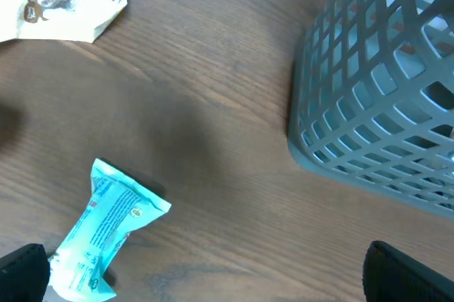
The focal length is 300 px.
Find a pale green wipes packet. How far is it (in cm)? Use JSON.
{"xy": [124, 206], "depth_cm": 25.9}
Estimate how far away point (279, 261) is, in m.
0.32
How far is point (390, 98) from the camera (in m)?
0.21
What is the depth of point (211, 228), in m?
0.31
